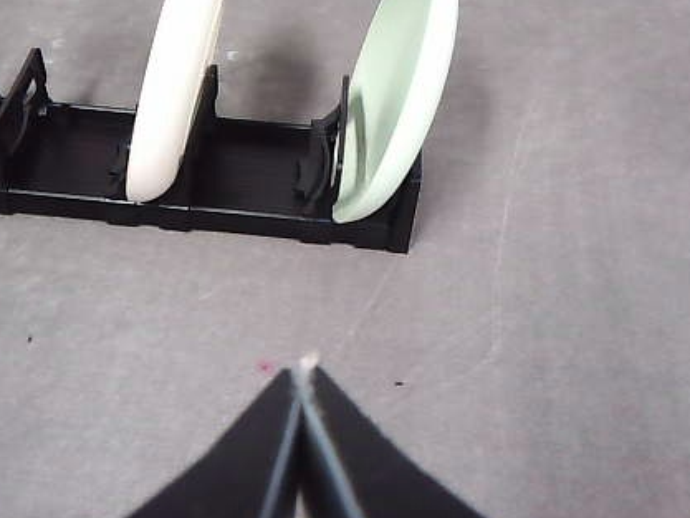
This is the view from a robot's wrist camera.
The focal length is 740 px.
Could you estimate how far the spot at pixel (81, 136) is from the camera? Round it. Answer: 61 cm
The spot at pixel (315, 379) is less than 25 cm from camera, true? Answer: yes
which one is more distant the spot at pixel (550, 28) or the spot at pixel (328, 280) Answer: the spot at pixel (550, 28)
what depth is the spot at pixel (641, 111) at
Round it. Answer: 69 cm
I'd like the distance from the camera to the spot at pixel (579, 5). Round it. Answer: 80 cm
